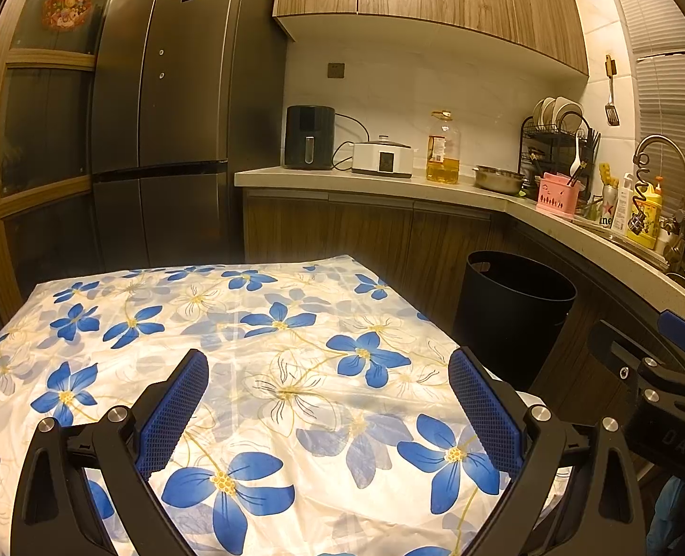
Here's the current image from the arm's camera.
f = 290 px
point (433, 55) depth (from camera) (inches) = 45.5
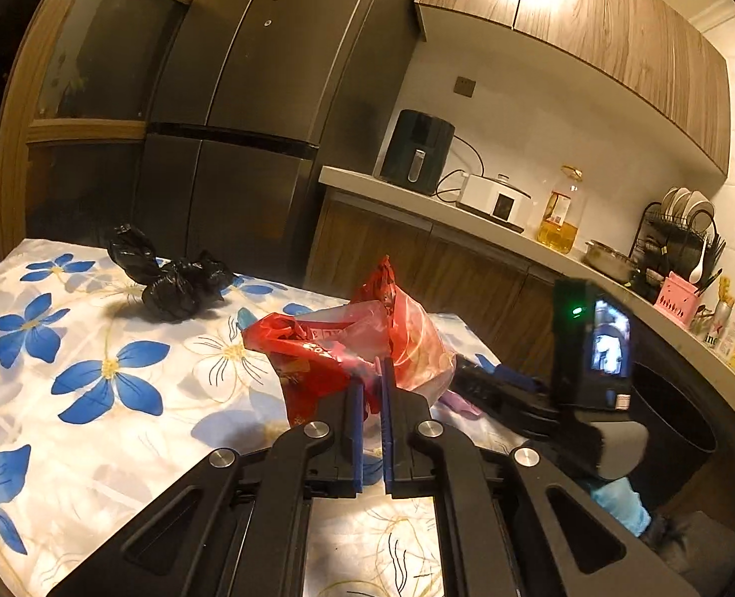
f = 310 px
point (415, 85) depth (from camera) (inches) = 44.8
